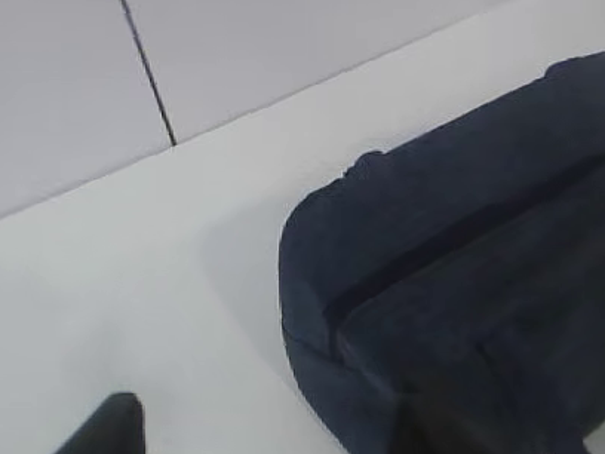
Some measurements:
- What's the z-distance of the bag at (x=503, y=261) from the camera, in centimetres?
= 32.2
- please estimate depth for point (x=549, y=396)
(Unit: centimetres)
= 30.2
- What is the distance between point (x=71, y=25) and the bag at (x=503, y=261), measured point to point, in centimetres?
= 35.3
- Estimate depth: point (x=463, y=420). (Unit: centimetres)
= 31.3
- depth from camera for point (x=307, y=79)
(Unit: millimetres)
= 661
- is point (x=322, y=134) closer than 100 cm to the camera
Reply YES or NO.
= YES
